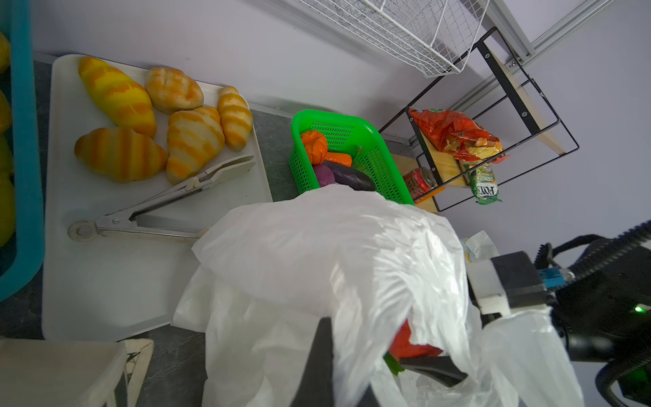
Q1. What distance is the point at (228, 194) from the camera at? A rough figure will do.
A1. About 39 centimeters

Q2. Can you see whether the point at (95, 121) or the point at (436, 197) is farther from the camera?
A2. The point at (436, 197)

Q3. Check if the point at (322, 22) is closer to camera than the point at (115, 196).
A3. No

Q4. Would you say the point at (222, 39) sits under 80 centimeters away from the camera?
A4. Yes

Q5. how far away is the point at (103, 307) from the camera in this shot
A rough figure will do.
A5. About 25 centimeters

